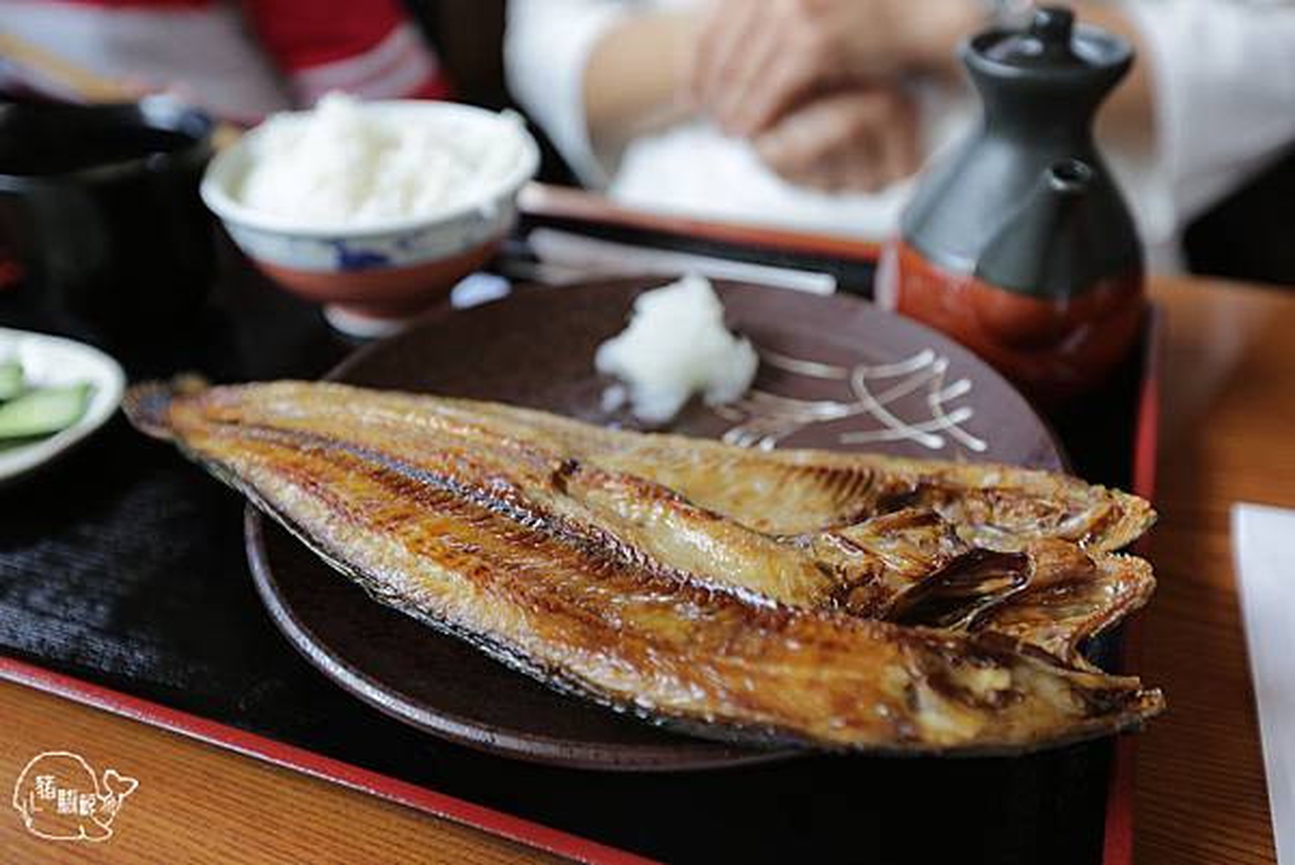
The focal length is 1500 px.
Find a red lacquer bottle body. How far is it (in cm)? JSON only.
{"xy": [1019, 322], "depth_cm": 51.2}
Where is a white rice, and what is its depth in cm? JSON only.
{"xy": [370, 165], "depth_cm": 57.2}
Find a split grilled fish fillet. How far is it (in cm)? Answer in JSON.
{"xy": [646, 572], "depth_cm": 40.4}
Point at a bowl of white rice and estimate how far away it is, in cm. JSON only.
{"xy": [372, 203], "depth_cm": 56.0}
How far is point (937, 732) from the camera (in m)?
0.364
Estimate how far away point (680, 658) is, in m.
0.385
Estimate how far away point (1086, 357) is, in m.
0.522
